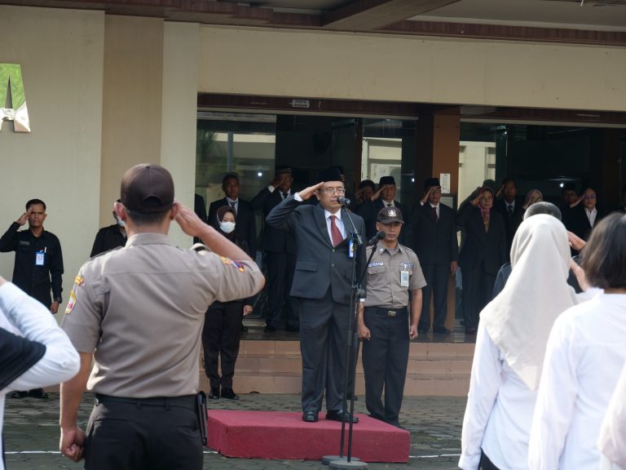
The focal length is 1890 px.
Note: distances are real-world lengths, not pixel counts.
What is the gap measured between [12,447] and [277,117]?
12981 millimetres

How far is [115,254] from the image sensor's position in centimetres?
626

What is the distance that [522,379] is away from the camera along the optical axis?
22.8 feet

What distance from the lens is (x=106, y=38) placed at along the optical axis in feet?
63.9

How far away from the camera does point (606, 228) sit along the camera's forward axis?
558cm

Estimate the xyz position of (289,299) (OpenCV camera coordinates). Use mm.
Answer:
(-285, 795, 23239)

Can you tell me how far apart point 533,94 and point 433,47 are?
140cm

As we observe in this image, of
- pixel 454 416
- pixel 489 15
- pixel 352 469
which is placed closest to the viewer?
pixel 352 469

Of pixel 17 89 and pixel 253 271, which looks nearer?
pixel 253 271

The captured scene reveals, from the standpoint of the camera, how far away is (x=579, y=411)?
222 inches

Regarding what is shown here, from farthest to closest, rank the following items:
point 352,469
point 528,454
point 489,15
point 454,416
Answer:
1. point 489,15
2. point 454,416
3. point 352,469
4. point 528,454

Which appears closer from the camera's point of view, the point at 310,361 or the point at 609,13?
the point at 310,361

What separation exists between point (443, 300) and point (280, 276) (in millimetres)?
2172

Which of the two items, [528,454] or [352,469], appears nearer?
[528,454]

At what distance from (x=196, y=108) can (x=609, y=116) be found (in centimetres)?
894

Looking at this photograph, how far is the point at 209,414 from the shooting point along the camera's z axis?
47.1 feet

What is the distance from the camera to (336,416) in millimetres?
14748

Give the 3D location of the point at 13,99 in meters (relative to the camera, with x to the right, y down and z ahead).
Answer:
(-2.95, -1.33, 18.63)

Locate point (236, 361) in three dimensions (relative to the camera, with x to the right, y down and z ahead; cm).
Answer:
(-82, 136, 2031)

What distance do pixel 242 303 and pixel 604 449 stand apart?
1382 cm

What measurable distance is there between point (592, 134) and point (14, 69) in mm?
12114

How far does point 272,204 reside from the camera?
23665mm

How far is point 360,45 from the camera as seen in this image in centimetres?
2128
